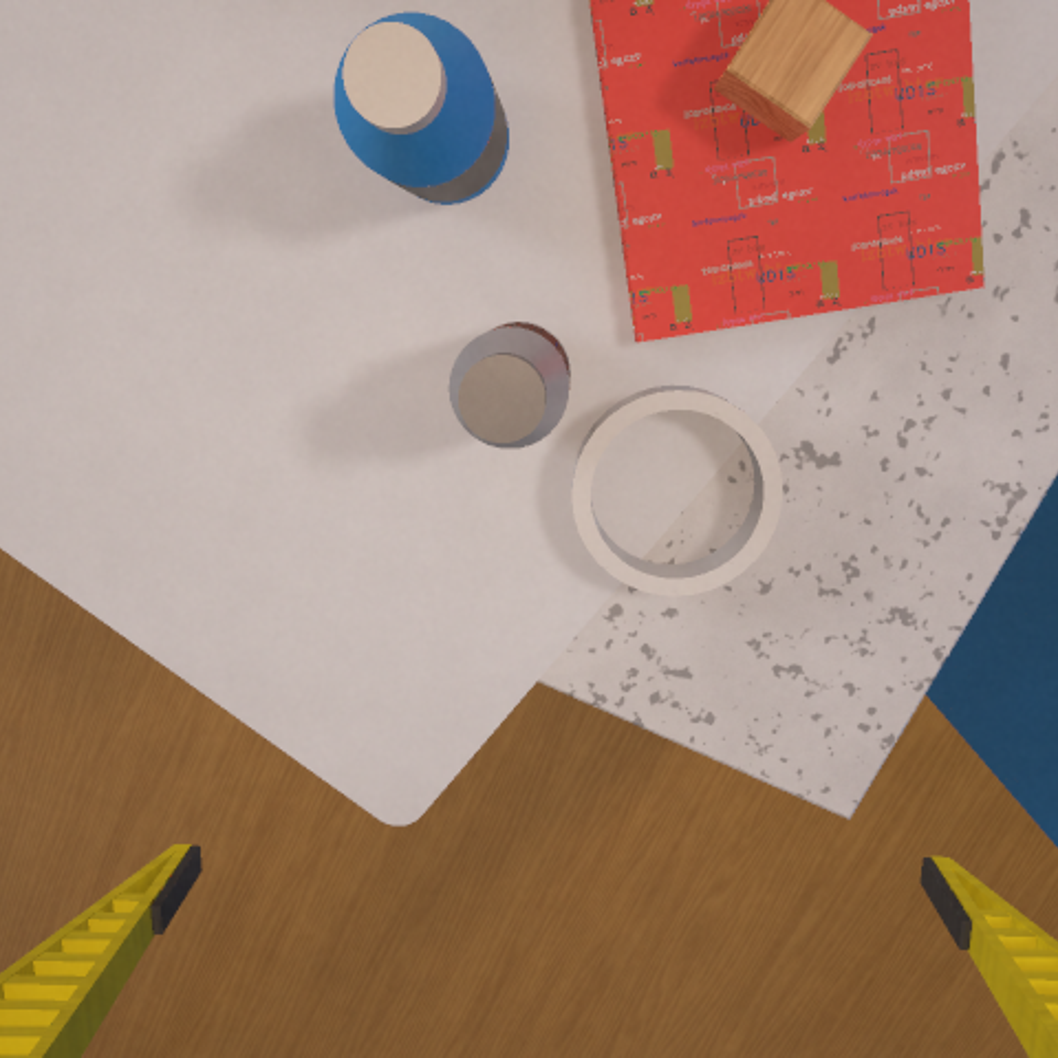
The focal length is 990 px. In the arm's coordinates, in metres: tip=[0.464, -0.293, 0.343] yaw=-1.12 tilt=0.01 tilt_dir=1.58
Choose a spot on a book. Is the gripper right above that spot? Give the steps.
Book: pixel (779, 201)
Where the gripper would land: (571, 469)
Gap right in the picture ≈ 0.086 m
Gap up in the picture ≈ 0.118 m
Picture right, in the arm's axes = (cos(yaw), sin(yaw)) = (cos(-1.12), sin(-1.12)) = (0.436, -0.900)
Picture up, in the arm's axes = (-sin(yaw), cos(yaw)) = (0.900, 0.436)
Move = gap right × picture right + gap up × picture up = 0.086 × (0.436, -0.900) + 0.118 × (0.900, 0.436) = (0.144, -0.026) m
Target = tip + move = (0.464, -0.293) + (0.144, -0.026) = (0.608, -0.319) m
Distance to move = √(0.144² + (-0.026)²) = 0.146 m
Lined up (within 0.02 m)? 0.146 ≥ 0.02, so no
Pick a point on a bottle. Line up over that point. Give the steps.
Bottle: pixel (510, 384)
Where the gripper would land: (571, 469)
Gap right in the picture ≈ -0.020 m
Gap up in the picture ≈ 0.050 m
Picture right, in the arm's axes = (cos(yaw), sin(yaw)) = (cos(-1.12), sin(-1.12)) = (0.436, -0.900)
Picture up, in the arm's axes = (-sin(yaw), cos(yaw)) = (0.900, 0.436)
Move = gap right × picture right + gap up × picture up = -0.020 × (0.436, -0.900) + 0.050 × (0.900, 0.436) = (0.036, 0.040) m
Target = tip + move = (0.464, -0.293) + (0.036, 0.040) = (0.500, -0.253) m
Distance to move = √(0.036² + 0.040²) = 0.054 m
Already lined up (within 0.02 m)? 0.054 ≥ 0.02, so no
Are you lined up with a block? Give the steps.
Block: pixel (792, 65)
Where the gripper would land: (571, 469)
Gap right in the picture ≈ 0.080 m
Gap up in the picture ≈ 0.163 m
Picture right, in the arm's axes = (cos(yaw), sin(yaw)) = (cos(-1.12), sin(-1.12)) = (0.436, -0.900)
Picture up, in the arm's axes = (-sin(yaw), cos(yaw)) = (0.900, 0.436)
Move = gap right × picture right + gap up × picture up = 0.080 × (0.436, -0.900) + 0.163 × (0.900, 0.436) = (0.182, -0.001) m
Target = tip + move = (0.464, -0.293) + (0.182, -0.001) = (0.646, -0.294) m
Distance to move = √(0.182² + (-0.001)²) = 0.182 m
Lined up (within 0.02 m)? 0.182 ≥ 0.02, so no
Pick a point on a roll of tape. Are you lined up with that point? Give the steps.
Roll of tape: pixel (713, 563)
Where the gripper would land: (571, 469)
Gap right in the picture ≈ 0.066 m
Gap up in the picture ≈ -0.040 m
Picture right, in the arm's axes = (cos(yaw), sin(yaw)) = (cos(-1.12), sin(-1.12)) = (0.436, -0.900)
Picture up, in the arm's axes = (-sin(yaw), cos(yaw)) = (0.900, 0.436)
Move = gap right × picture right + gap up × picture up = 0.066 × (0.436, -0.900) + (-0.040) × (0.900, 0.436) = (-0.007, -0.077) m
Target = tip + move = (0.464, -0.293) + (-0.007, -0.077) = (0.457, -0.370) m
Distance to move = √((-0.007)² + (-0.077)²) = 0.077 m
Lined up (within 0.02 m)? 0.077 ≥ 0.02, so no
